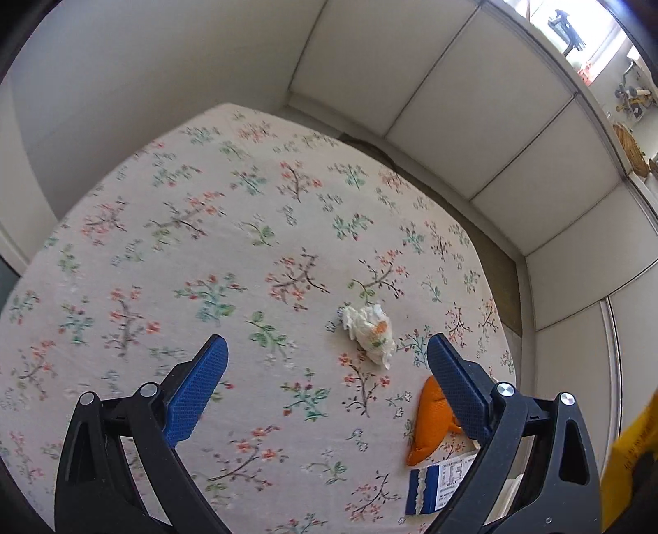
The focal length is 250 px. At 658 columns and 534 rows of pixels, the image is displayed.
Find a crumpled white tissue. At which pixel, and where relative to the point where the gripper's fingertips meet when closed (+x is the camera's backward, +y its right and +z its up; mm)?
(370,331), offset (-73, 35, -17)

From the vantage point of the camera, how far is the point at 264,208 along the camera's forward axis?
238 mm

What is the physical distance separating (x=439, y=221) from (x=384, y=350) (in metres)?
0.233

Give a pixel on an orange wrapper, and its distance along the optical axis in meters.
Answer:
(430,419), 0.186 meters

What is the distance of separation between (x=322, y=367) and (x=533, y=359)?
2.897 ft

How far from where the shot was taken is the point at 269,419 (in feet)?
0.529

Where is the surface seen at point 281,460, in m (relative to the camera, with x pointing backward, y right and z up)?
(-0.148, -0.035, -0.144)

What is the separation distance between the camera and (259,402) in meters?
0.165

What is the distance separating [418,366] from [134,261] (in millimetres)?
282

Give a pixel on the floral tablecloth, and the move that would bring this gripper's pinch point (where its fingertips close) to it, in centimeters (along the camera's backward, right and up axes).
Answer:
(206, 247), offset (-7.1, -10.6, 5.3)

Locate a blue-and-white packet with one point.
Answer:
(436, 485)

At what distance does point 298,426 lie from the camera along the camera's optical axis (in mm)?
166

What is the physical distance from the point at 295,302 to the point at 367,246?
0.329 ft

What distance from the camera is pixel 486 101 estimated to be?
53.9 cm

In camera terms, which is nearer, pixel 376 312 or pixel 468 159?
pixel 376 312

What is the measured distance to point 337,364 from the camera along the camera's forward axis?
0.202 meters

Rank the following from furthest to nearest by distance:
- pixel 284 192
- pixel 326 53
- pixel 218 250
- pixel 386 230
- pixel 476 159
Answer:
1. pixel 476 159
2. pixel 326 53
3. pixel 386 230
4. pixel 284 192
5. pixel 218 250

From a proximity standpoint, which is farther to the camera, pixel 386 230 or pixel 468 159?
pixel 468 159

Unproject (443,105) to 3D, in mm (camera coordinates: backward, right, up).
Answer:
(-617, 362, 512)

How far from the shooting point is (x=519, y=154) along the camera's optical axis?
1.994 feet

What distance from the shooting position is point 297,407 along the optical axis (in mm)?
174
